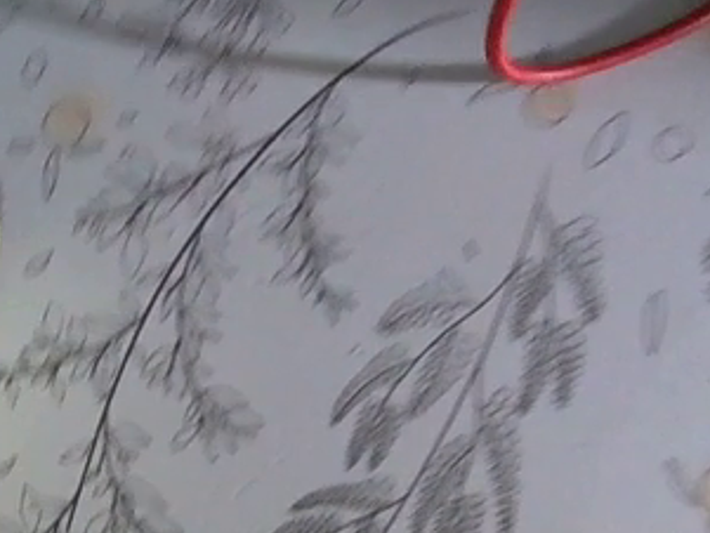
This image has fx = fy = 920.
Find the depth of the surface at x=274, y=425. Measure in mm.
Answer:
About 157 mm.
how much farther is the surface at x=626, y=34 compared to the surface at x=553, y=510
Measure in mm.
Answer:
About 26 mm.
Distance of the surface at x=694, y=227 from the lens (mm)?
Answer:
About 172 mm.
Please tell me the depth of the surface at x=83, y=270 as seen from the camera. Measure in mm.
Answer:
About 163 mm.
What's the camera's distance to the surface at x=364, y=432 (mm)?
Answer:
About 158 mm.
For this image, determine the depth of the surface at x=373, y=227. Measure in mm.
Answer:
About 168 mm.
